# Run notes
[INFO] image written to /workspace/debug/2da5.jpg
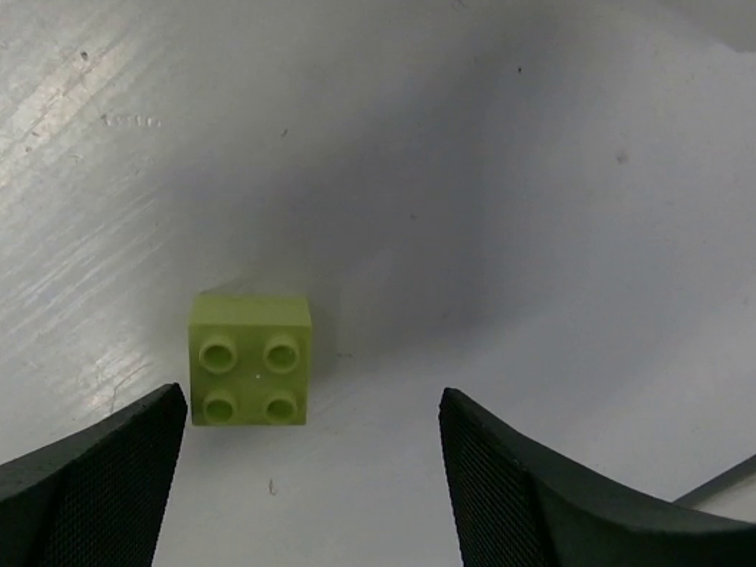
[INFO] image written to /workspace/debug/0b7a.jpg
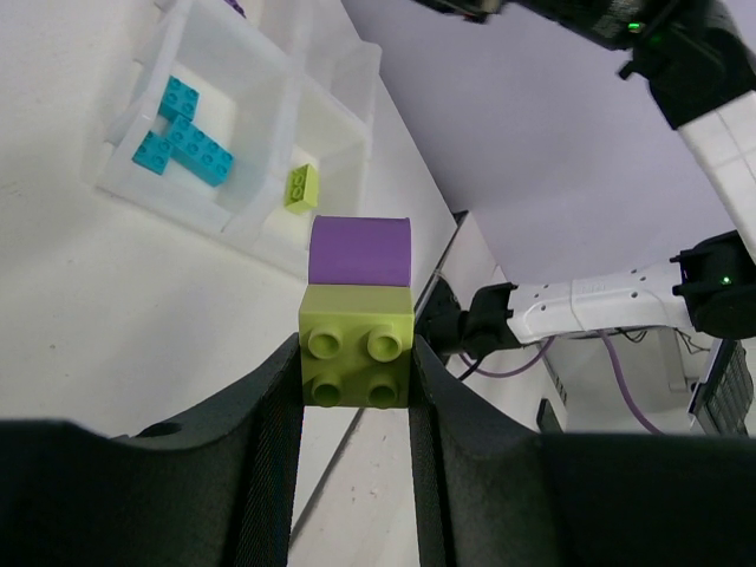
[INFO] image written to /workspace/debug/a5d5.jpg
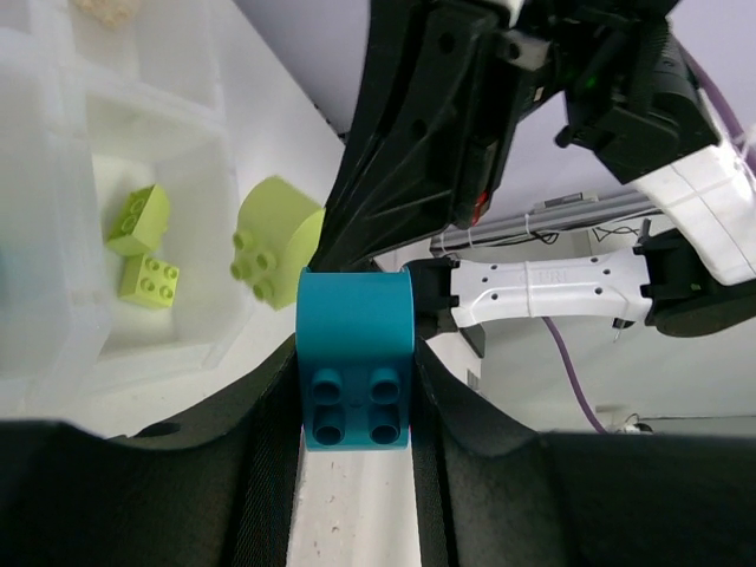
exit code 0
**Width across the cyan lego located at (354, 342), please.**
0.030 m

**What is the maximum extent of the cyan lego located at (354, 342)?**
0.050 m

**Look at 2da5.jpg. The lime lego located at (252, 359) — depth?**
0.144 m

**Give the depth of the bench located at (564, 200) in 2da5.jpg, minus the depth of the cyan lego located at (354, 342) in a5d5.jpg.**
0.032 m

